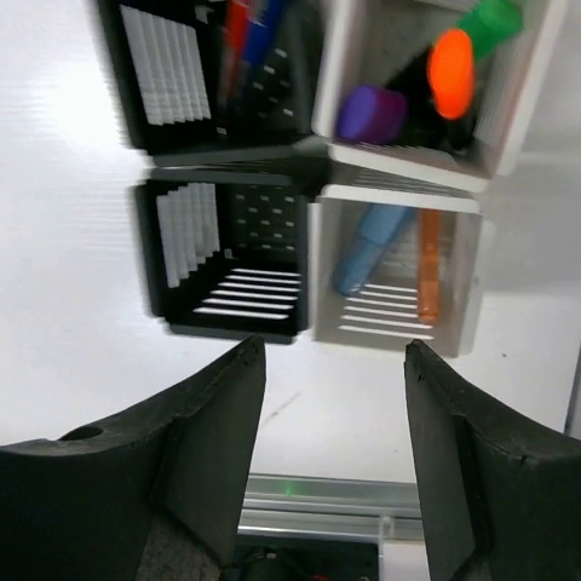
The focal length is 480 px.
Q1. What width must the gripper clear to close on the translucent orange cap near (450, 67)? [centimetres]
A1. About 1.9 cm

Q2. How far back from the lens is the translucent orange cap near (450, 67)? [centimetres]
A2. About 19.2 cm

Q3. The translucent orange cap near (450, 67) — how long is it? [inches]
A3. About 1.6 in

